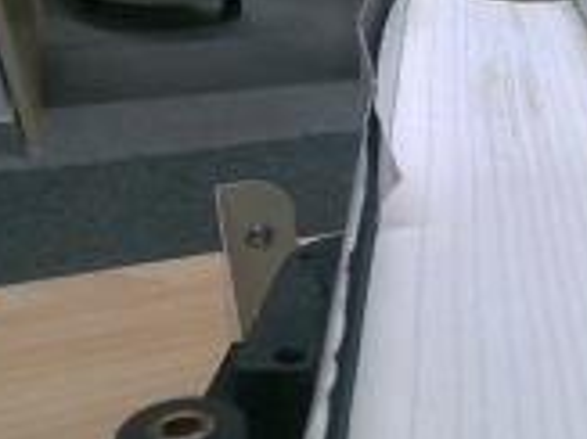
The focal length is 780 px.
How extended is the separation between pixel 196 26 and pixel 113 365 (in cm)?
164.7

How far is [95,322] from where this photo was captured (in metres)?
0.43

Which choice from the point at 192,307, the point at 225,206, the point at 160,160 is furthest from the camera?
the point at 160,160

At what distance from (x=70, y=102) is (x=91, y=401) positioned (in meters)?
1.40

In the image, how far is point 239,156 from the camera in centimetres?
156.3

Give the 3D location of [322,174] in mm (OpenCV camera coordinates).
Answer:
(61, -85, 1516)

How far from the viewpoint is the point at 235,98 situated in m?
1.72

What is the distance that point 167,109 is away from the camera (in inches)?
66.29

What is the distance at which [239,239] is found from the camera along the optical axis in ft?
0.83

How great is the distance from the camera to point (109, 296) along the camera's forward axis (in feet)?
1.45

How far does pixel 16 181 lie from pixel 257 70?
0.58 m

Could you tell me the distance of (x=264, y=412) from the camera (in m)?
0.07

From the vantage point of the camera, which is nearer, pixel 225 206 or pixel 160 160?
pixel 225 206

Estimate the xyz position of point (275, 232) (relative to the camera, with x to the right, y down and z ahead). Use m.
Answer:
(-0.005, 0.004, 0.256)

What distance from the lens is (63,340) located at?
1.374ft

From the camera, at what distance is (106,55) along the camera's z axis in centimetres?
184.9

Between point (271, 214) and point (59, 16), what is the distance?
1870 millimetres

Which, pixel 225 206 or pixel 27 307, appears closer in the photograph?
pixel 225 206

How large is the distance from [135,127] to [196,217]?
1.014ft

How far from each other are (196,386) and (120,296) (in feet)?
0.25

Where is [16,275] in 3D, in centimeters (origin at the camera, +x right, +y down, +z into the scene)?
(-42.8, 9.0, 131.8)

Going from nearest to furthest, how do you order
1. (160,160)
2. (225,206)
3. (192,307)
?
(225,206)
(192,307)
(160,160)
